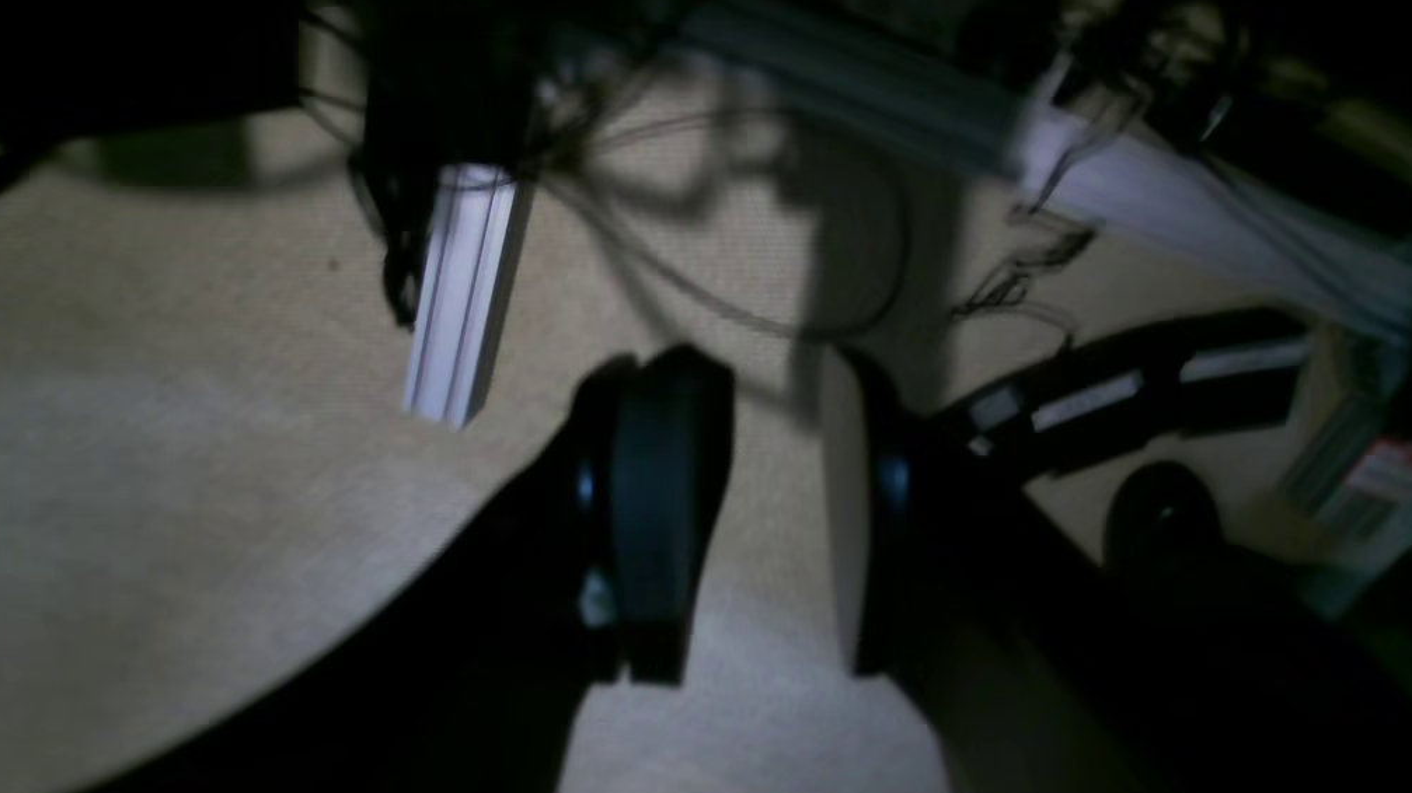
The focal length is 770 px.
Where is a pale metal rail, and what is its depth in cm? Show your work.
Pixel: (460, 287)
Opposite edges: (420, 284), (507, 303)
Size in the image = √((507 − 420)² + (303 − 284)²) = 89 px
True size ≈ 6.1 cm
Distance = focal length × true size ÷ size in the image = 770 × 6.1 ÷ 89 = 52.8 cm
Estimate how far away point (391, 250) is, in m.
0.526
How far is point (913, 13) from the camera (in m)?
0.430
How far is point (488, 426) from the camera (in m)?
0.590
